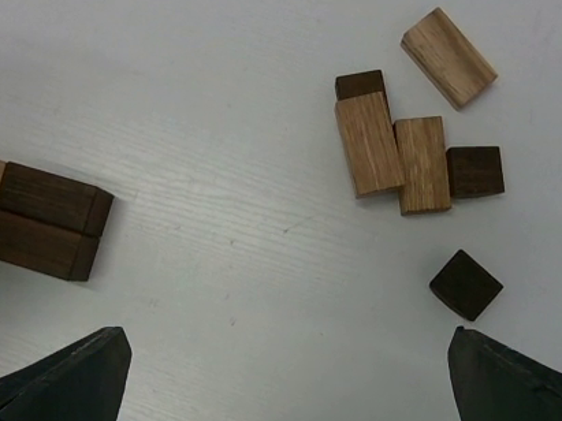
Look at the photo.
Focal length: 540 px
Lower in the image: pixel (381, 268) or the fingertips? The fingertips
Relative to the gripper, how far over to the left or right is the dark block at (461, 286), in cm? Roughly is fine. Right 11 cm
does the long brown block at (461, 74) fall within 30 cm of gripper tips Yep
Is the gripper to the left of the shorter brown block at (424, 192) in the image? Yep
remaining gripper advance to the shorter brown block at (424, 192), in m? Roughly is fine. 0.17 m
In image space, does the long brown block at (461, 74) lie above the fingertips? Yep
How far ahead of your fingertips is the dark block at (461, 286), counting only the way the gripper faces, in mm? 124 mm
